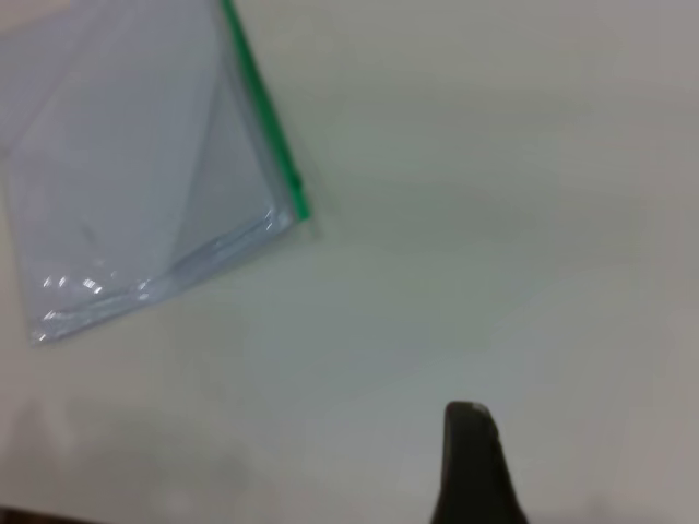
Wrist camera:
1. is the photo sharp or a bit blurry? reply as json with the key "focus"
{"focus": "a bit blurry"}
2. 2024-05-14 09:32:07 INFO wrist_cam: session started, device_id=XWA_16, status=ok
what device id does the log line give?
the device id in the log line is XWA_16.
3. Is it pixel <673, 202> or pixel <268, 88> that's farther from the camera?
Pixel <268, 88>
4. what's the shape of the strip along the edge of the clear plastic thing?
long, thin and straight
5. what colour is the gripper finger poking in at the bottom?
black
